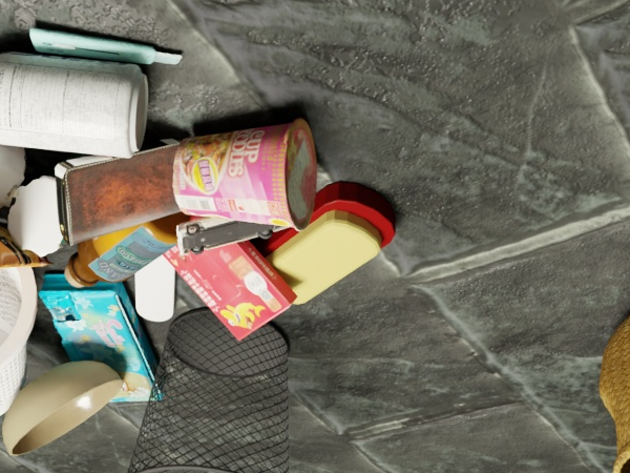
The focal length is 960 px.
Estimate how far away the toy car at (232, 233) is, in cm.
91.1
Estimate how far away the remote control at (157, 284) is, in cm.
105.2
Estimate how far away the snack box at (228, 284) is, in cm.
96.7
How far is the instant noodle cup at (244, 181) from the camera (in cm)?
85.1
